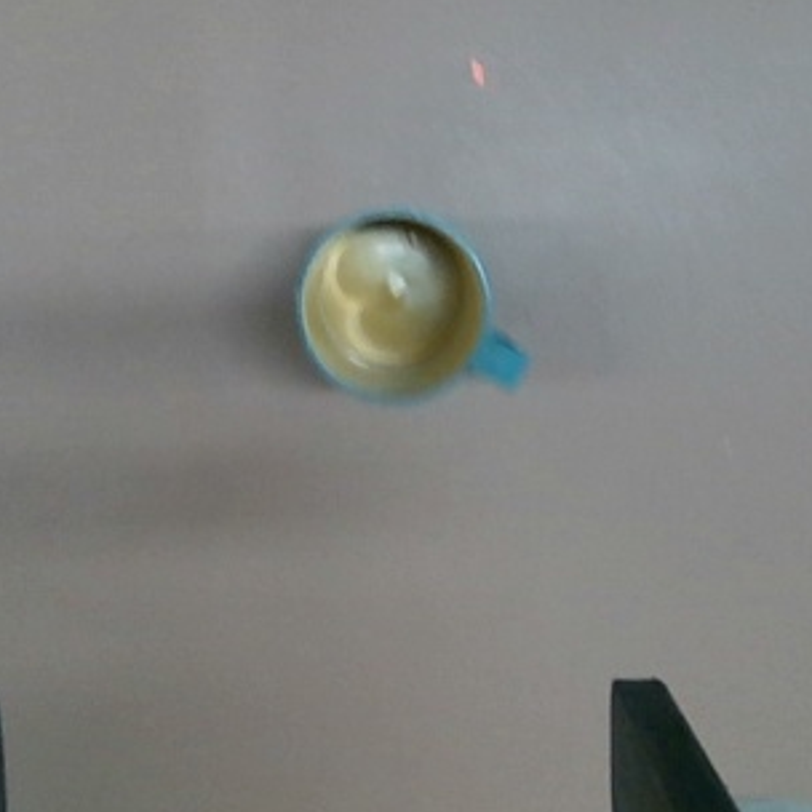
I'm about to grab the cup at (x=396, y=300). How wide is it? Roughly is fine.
about 93mm
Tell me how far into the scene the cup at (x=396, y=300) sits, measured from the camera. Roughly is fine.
about 526mm
